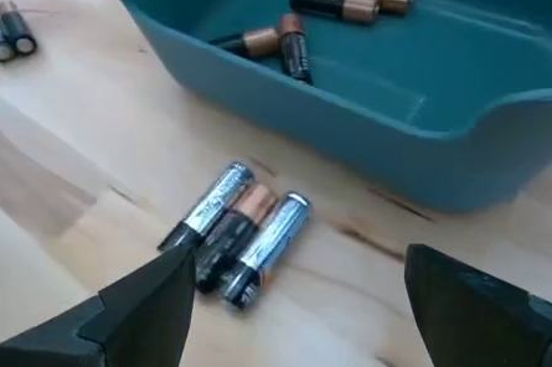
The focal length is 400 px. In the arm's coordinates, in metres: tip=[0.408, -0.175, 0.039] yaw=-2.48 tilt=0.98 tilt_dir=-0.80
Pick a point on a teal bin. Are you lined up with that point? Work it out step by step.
Teal bin: pixel (463, 88)
Where the gripper would land if it went straight down: (310, 316)
Gap right in the picture: about 0.078 m
Gap up in the picture: about 0.100 m
Picture right, in the arm's axes = (cos(yaw), sin(yaw)) = (cos(-2.48), sin(-2.48)) = (-0.789, -0.614)
Picture up, in the arm's axes = (-sin(yaw), cos(yaw)) = (0.614, -0.789)
Move = gap right * picture right + gap up * picture up = 0.078 * (-0.789, -0.614) + 0.100 * (0.614, -0.789) = (0.000, -0.127) m
New position = tip + move = (0.408, -0.175) + (0.000, -0.127) = (0.408, -0.302) m
Length of the move = sqrt(0.000^2 + (-0.127)^2) = 0.127 m
Lined up (within 0.02 m)? 0.127 >= 0.02, so no
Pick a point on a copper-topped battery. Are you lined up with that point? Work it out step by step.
Copper-topped battery: pixel (253, 44)
Where the gripper would land if it went straight down: (310, 316)
Gap right in the picture: about -0.019 m
Gap up in the picture: about 0.137 m
Picture right, in the arm's axes = (cos(yaw), sin(yaw)) = (cos(-2.48), sin(-2.48)) = (-0.789, -0.614)
Picture up, in the arm's axes = (-sin(yaw), cos(yaw)) = (0.614, -0.789)
Move = gap right * picture right + gap up * picture up = -0.019 * (-0.789, -0.614) + 0.137 * (0.614, -0.789) = (0.099, -0.096) m
New position = tip + move = (0.408, -0.175) + (0.099, -0.096) = (0.507, -0.271) m
Length of the move = sqrt(0.099^2 + (-0.096)^2) = 0.138 m
Lined up (within 0.02 m)? 0.138 >= 0.02, so no
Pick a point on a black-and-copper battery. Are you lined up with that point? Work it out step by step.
Black-and-copper battery: pixel (235, 231)
Where the gripper would land if it went straight down: (310, 316)
Gap right in the picture: about -0.027 m
Gap up in the picture: about 0.031 m
Picture right, in the arm's axes = (cos(yaw), sin(yaw)) = (cos(-2.48), sin(-2.48)) = (-0.789, -0.614)
Picture up, in the arm's axes = (-sin(yaw), cos(yaw)) = (0.614, -0.789)
Move = gap right * picture right + gap up * picture up = -0.027 * (-0.789, -0.614) + 0.031 * (0.614, -0.789) = (0.040, -0.008) m
New position = tip + move = (0.408, -0.175) + (0.040, -0.008) = (0.448, -0.183) m
Length of the move = sqrt(0.040^2 + (-0.008)^2) = 0.041 m
Lined up (within 0.02 m)? 0.041 >= 0.02, so no
